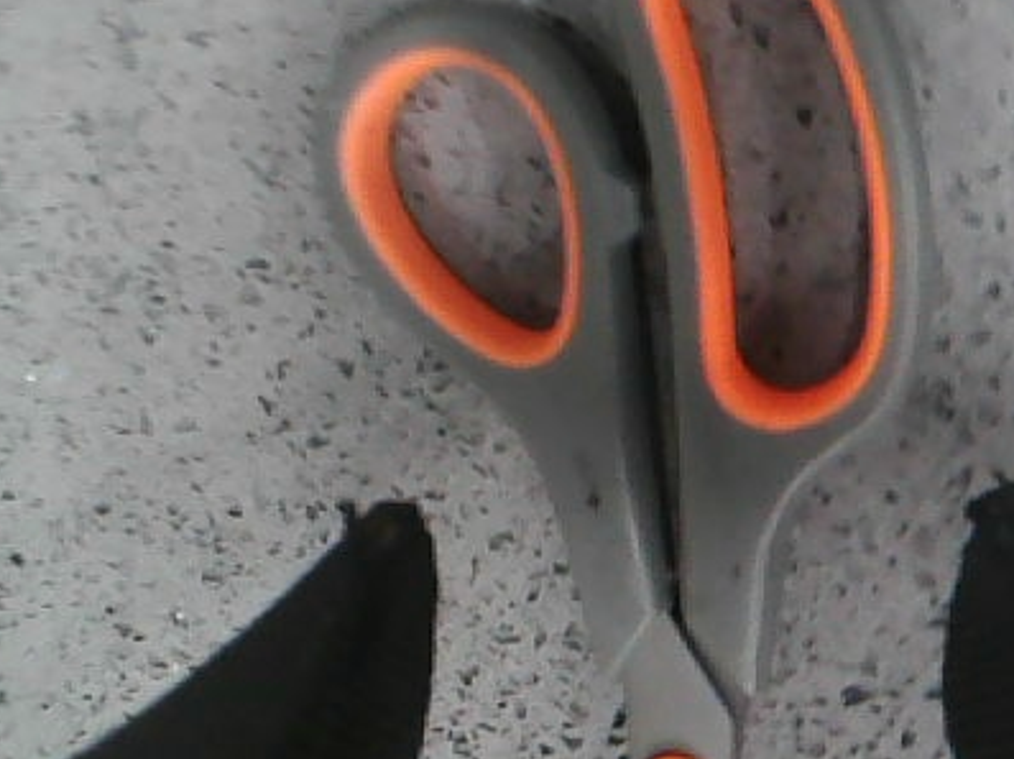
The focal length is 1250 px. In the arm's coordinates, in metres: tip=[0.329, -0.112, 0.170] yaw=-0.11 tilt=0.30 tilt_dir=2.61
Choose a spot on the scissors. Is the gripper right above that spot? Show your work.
Scissors: at (675, 471)
Going straight down, the gripper lands at: (786, 425)
Offset right in the image ≈ -0.015 m
Offset up in the image ≈ -0.011 m
Image right, in the arm's axes = (cos(yaw), sin(yaw)) = (cos(-0.11), sin(-0.11)) = (0.994, -0.110)
Image up, in the arm's axes = (-sin(yaw), cos(yaw)) = (0.110, 0.994)
Move = offset right · image right + offset up · image up = -0.015 · (0.994, -0.110) + (-0.011) · (0.110, 0.994) = (-0.016, -0.009) m
Target = tip + move = (0.329, -0.112) + (-0.016, -0.009) = (0.313, -0.121) m
Distance to move = √((-0.016)² + (-0.009)²) = 0.018 m
Lined up (within 0.02 m)? 0.018 < 0.02, so yes
